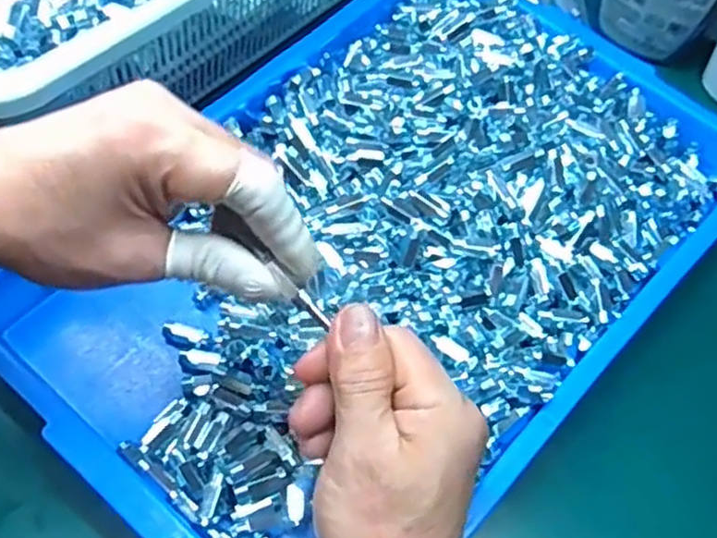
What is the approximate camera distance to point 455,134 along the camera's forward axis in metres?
0.471

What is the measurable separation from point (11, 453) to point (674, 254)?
1.294 ft

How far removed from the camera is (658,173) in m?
0.487

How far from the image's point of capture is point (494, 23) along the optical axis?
1.686 ft

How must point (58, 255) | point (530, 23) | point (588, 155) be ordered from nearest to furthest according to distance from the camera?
point (58, 255)
point (588, 155)
point (530, 23)

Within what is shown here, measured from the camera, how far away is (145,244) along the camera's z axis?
285 millimetres

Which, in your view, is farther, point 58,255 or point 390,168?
point 390,168

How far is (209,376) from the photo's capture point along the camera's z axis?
0.408 meters

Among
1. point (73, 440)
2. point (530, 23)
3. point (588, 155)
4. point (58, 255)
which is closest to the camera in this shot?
point (58, 255)

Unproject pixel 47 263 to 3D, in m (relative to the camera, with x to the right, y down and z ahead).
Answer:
(-0.117, -0.001, 0.279)

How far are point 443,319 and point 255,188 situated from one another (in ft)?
0.562

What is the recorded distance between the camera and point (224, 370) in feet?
1.344

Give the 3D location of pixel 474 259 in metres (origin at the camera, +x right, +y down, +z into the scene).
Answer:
(0.067, -0.005, 0.428)

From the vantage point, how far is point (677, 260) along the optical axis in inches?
16.91

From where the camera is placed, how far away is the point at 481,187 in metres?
0.445

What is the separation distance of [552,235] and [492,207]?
0.125 ft

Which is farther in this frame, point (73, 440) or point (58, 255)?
point (73, 440)

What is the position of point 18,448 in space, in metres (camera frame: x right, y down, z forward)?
(-0.187, 0.099, 0.398)

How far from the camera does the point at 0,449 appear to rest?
398 mm

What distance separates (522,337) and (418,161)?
0.436 ft

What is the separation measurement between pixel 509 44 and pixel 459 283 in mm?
185

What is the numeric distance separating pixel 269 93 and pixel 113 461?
0.252 m

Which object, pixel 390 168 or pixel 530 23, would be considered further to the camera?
pixel 530 23
